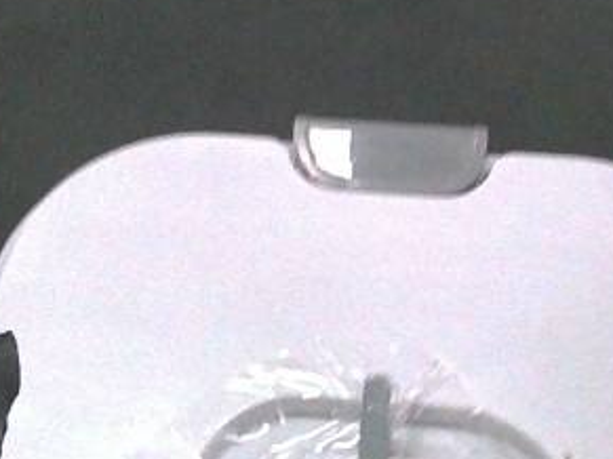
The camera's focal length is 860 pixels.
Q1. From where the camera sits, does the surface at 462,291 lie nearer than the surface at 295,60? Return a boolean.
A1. True

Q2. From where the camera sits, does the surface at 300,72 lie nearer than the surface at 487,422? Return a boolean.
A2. False

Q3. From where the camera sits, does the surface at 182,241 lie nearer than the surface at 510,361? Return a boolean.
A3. False

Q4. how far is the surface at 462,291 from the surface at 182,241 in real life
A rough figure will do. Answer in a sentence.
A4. The segment joining the surface at 182,241 and the surface at 462,291 has a length of 78 millimeters.

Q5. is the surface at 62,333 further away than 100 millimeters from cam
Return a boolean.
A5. True

